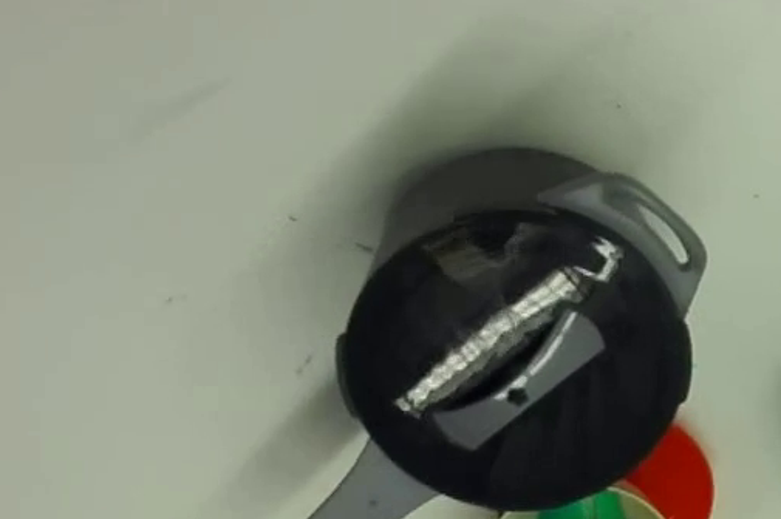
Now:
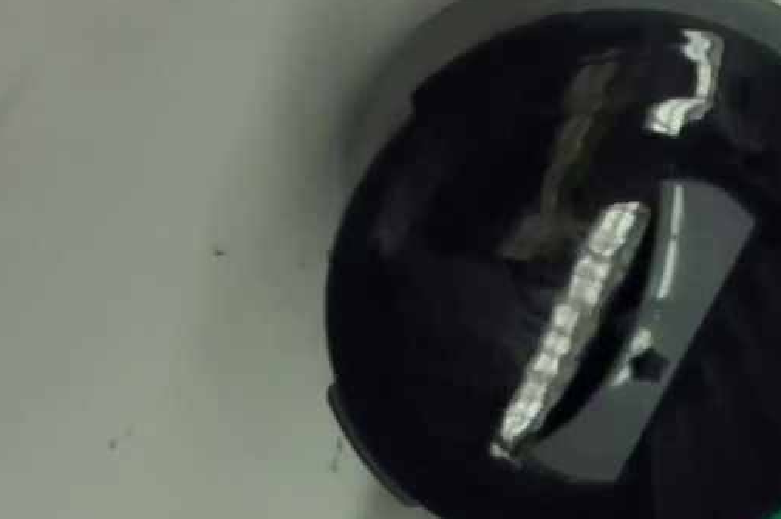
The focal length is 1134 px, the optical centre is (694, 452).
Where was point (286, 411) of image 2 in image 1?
[286, 324]
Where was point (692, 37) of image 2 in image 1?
[606, 244]
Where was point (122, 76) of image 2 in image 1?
[287, 100]
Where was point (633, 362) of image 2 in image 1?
[510, 391]
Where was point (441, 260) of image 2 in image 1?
[434, 298]
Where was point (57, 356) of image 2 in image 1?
[162, 235]
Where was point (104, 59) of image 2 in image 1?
[281, 87]
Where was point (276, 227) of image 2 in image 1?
[333, 219]
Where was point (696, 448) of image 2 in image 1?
[525, 452]
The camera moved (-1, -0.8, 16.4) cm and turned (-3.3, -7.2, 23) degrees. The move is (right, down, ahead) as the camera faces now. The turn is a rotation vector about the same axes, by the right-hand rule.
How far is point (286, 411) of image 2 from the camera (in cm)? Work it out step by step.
Match in image 1: (286, 324)
Lens distortion: small
Without the rotation = (286, 324) rotated by (3.3, 7.2, -23) degrees = (407, 402)
Disparity in x = 407 − 286 = 121 px
Pixels from centre = 407 − 694 = -287 px
Depth = (focal length × move right − pixels from centre × move ahead) / disparity = (1134 × (-1) − (-287) × 16.4) / 121 = (-1134 − (-4706.8)) / 121 = 3572.8 / 121 = 29.5 cm
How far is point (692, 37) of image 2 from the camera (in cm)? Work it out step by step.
Match in image 1: (606, 244)
Lens distortion: small
Without the rotation = (606, 244) rotated by (3.3, 7.2, -23) degrees = (657, 202)
Disparity in y = 202 − 37 = 165 px
Pixels from centre = 202 − 452 = -250 px
Depth = (focal length × move down − pixels from centre × move ahead) / disparity = (1134 × (-0.8) − (-250) × 16.4) / 165 = (-907.2 − (-4100)) / 165 = 3192.8 / 165 = 19.4 cm
